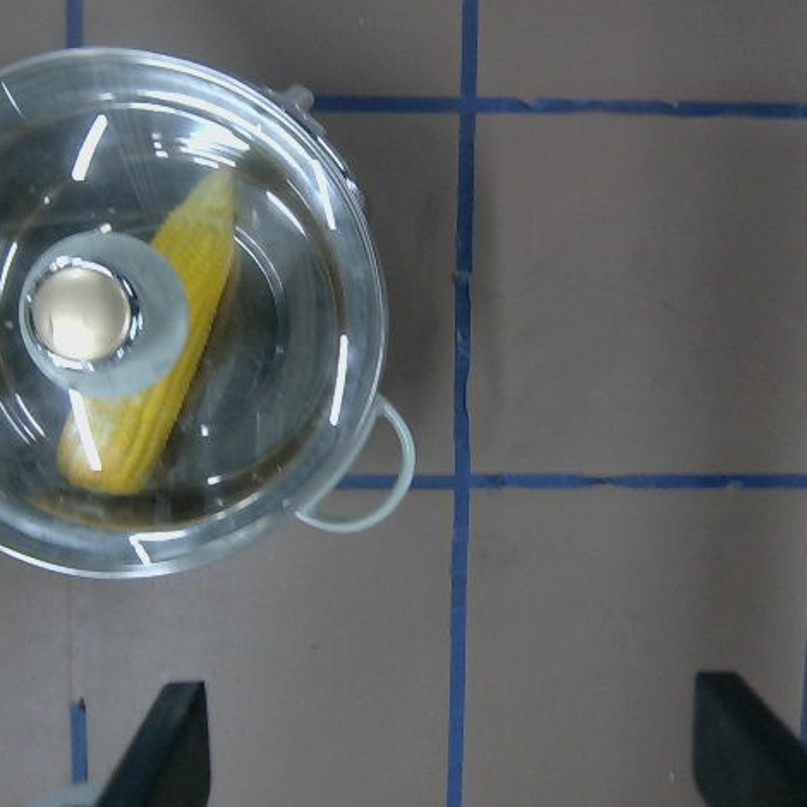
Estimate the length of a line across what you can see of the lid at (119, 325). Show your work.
Physical span ≈ 24.2 cm
Edges: (119, 50), (119, 574)
Apparent span = 574 - 50 = 524 px
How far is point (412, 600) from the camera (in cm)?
51.3
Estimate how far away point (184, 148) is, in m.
0.419
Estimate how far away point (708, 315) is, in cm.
50.5
